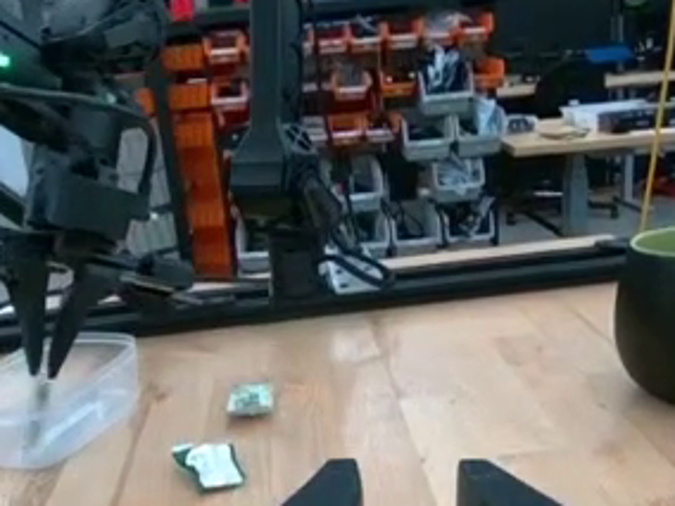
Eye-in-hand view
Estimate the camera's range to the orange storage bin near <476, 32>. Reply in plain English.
The range from the camera to the orange storage bin near <476, 32> is 226.9 cm.
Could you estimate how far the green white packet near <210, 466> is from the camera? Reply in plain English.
By my estimate, the green white packet near <210, 466> is 48.3 cm from the camera.
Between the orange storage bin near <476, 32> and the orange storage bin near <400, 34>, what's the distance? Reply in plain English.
Measured point to point, the orange storage bin near <476, 32> and the orange storage bin near <400, 34> are 22.4 cm apart.
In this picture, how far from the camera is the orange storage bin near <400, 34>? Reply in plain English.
The scene depth at the orange storage bin near <400, 34> is 227.4 cm.
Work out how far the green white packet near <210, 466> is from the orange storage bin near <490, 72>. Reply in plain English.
A straight line from the green white packet near <210, 466> to the orange storage bin near <490, 72> would be 218.7 cm long.
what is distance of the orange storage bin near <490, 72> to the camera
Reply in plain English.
The orange storage bin near <490, 72> is at a depth of 236.8 cm.
